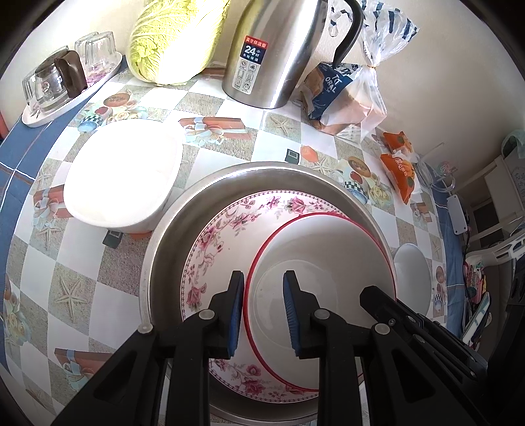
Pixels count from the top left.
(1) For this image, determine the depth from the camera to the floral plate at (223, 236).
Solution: 158 millimetres
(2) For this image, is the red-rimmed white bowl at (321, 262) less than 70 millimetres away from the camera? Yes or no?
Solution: no
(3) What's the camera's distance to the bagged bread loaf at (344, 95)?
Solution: 228 millimetres
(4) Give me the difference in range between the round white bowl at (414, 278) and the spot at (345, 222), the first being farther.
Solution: 95 millimetres
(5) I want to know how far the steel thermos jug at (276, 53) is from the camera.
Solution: 197 millimetres
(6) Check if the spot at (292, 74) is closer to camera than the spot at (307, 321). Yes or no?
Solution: no
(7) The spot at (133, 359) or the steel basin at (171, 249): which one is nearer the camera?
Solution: the spot at (133, 359)
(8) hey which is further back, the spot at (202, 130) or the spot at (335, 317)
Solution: the spot at (202, 130)
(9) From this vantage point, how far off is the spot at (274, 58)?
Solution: 204 millimetres
